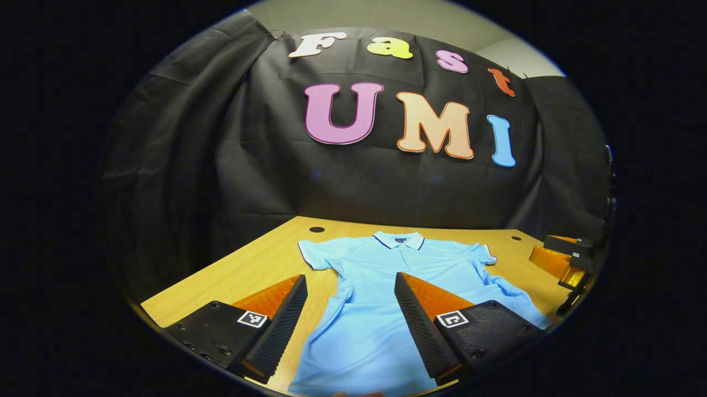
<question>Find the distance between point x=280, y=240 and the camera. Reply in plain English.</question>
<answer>I'd estimate 45.1 centimeters.</answer>
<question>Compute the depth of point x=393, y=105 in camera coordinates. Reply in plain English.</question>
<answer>That's 57.5 centimeters.</answer>
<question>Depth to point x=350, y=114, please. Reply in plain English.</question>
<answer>Its depth is about 59.2 centimeters.</answer>
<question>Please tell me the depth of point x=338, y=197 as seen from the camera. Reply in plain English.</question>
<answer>Roughly 67.5 centimeters from the viewpoint.</answer>
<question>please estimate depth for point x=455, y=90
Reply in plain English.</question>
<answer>Maybe 52.7 centimeters.</answer>
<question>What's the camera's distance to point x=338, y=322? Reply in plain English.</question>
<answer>Roughly 18.8 centimeters.</answer>
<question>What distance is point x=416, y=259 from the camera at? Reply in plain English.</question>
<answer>Point x=416, y=259 sits about 39.8 centimeters away.</answer>
